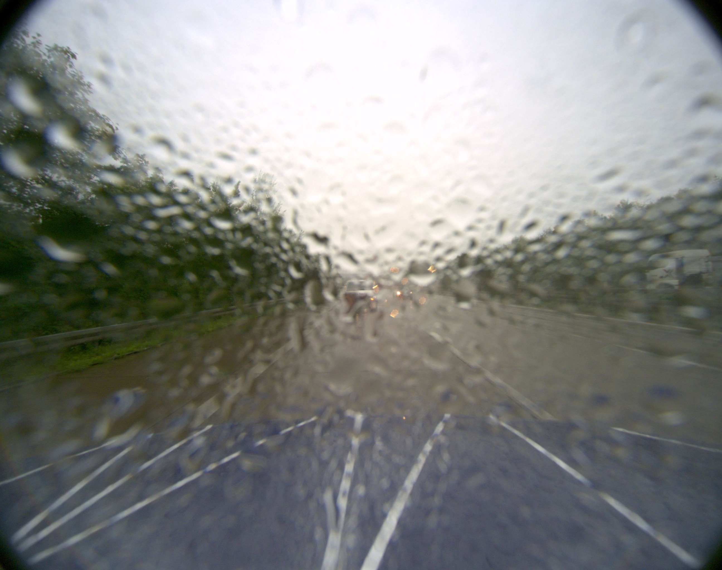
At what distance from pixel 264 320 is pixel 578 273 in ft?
161

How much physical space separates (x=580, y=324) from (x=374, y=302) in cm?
932

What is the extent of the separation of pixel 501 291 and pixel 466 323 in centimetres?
1285

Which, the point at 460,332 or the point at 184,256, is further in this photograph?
the point at 184,256

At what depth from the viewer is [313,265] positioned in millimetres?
46122

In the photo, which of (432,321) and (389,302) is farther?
(389,302)

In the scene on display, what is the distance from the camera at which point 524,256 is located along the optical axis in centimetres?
5743

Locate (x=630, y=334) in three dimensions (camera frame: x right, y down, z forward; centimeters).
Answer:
(740, 128, 700)

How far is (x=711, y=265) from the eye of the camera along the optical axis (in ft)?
55.2

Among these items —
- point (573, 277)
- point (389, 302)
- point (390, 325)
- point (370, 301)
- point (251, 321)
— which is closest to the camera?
point (390, 325)

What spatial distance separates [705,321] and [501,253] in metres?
67.7

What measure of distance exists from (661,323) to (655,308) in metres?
1.03

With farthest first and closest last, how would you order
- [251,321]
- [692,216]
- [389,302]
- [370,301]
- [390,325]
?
[692,216]
[389,302]
[370,301]
[251,321]
[390,325]

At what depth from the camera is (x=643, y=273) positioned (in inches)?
1268

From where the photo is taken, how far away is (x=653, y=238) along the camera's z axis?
33514 mm

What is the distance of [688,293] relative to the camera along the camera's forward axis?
862 cm

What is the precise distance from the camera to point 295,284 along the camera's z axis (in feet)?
122

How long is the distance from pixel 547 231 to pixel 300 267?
5117cm

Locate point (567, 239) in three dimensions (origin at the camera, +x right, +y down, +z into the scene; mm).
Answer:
(39377, -9278, 48642)

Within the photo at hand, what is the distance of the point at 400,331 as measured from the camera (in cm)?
851

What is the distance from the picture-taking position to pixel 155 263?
1252cm

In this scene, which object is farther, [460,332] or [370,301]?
[370,301]

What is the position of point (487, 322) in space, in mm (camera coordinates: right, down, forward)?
(4782, 1303, 9660)
